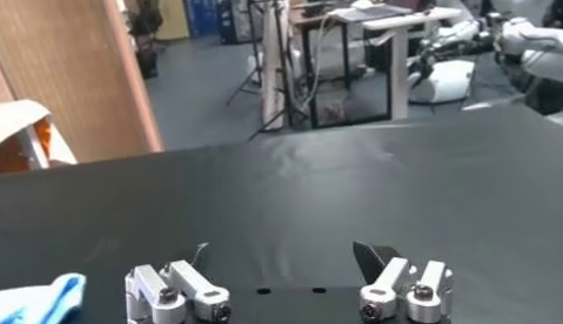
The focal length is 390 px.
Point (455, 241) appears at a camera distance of 370 millimetres.
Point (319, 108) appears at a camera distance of 2985 millimetres.
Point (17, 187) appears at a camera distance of 602 millimetres.
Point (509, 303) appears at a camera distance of 302 millimetres.
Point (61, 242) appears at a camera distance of 449 millimetres.
